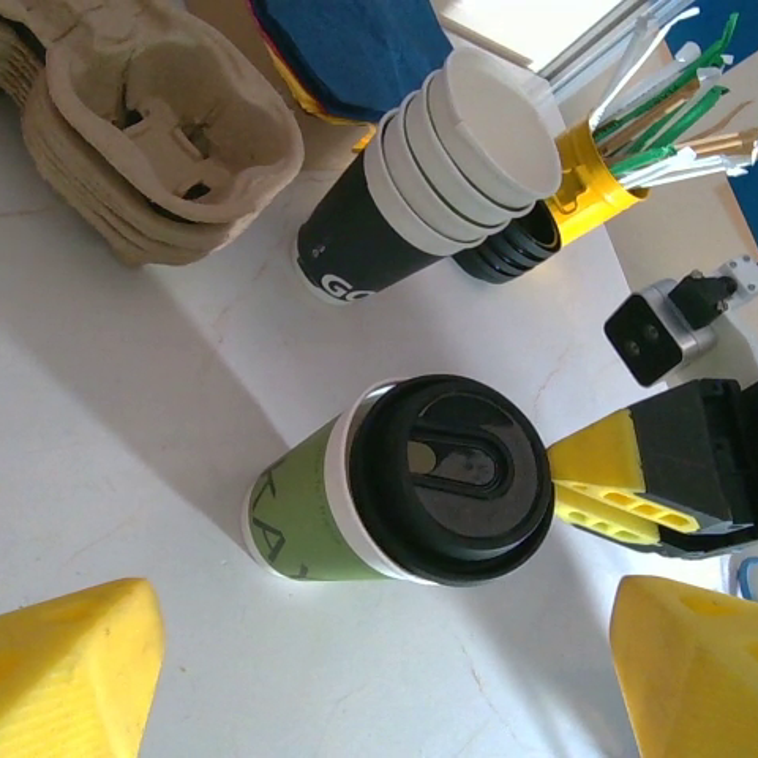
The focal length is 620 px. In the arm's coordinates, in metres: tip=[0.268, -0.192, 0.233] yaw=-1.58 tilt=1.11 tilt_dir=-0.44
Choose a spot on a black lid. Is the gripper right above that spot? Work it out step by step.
Black lid: pixel (449, 466)
Going straight down, the gripper lands at: (32, 674)
Gap right in the picture ≈ 0.107 m
Gap up in the picture ≈ 0.073 m
Picture right, in the arm's axes = (cos(yaw), sin(yaw)) = (cos(-1.58), sin(-1.58)) = (-0.009, -1.000)
Picture up, in the arm's axes = (-sin(yaw), cos(yaw)) = (1.000, -0.009)
Move = gap right · picture right + gap up · picture up = 0.107 · (-0.009, -1.000) + 0.073 · (1.000, -0.009) = (0.072, -0.108) m
Goal = tip + move = (0.268, -0.192) + (0.072, -0.108) = (0.340, -0.300) m
Distance to move = √(0.072² + (-0.108)²) = 0.130 m
Lined up (within 0.02 m)? 0.130 ≥ 0.02, so no
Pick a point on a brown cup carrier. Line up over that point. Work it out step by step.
Brown cup carrier: pixel (155, 127)
Going straight down, the gripper lands at: (32, 674)
Gap right in the picture ≈ -0.014 m, after correcting for the viewing angle (in raw pixels, the point is right of the landing spot)
Gap up in the picture ≈ 0.251 m
Picture right, in the arm's axes = (cos(yaw), sin(yaw)) = (cos(-1.58), sin(-1.58)) = (-0.009, -1.000)
Picture up, in the arm's axes = (-sin(yaw), cos(yaw)) = (1.000, -0.009)
Move = gap right · picture right + gap up · picture up = -0.014 · (-0.009, -1.000) + 0.251 · (1.000, -0.009) = (0.251, 0.012) m
Goal = tip + move = (0.268, -0.192) + (0.251, 0.012) = (0.519, -0.180) m
Distance to move = √(0.251² + 0.012²) = 0.251 m
Lined up already (within 0.02 m)? 0.251 ≥ 0.02, so no
